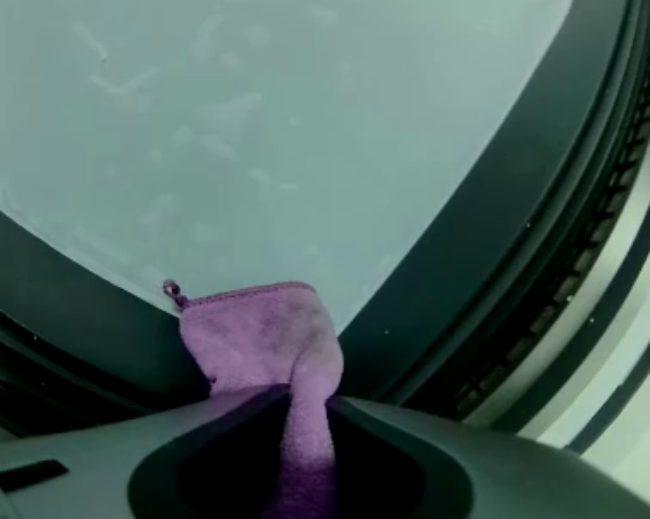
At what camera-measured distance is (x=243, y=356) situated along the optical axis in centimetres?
11.1

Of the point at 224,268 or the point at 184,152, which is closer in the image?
the point at 184,152

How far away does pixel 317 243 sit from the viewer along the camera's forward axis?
0.13 meters

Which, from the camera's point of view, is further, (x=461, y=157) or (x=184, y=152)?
(x=461, y=157)

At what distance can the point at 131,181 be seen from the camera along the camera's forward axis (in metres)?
0.10

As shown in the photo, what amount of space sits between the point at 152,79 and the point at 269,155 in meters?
0.06

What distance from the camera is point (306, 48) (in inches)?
3.67

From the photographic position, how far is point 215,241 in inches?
4.61

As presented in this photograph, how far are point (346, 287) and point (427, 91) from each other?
0.359 feet

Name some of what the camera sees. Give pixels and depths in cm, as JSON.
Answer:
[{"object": "purple cloth", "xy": [270, 342], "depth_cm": 11.3}]

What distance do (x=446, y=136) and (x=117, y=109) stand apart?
0.15 meters

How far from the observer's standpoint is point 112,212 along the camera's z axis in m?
0.10

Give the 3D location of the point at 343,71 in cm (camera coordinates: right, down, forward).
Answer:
(0.8, -8.3, 10.0)

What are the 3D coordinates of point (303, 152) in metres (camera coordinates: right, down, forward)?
(-0.009, -0.048, 0.111)

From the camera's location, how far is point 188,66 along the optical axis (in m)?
0.09

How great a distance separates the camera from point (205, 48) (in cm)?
8.4
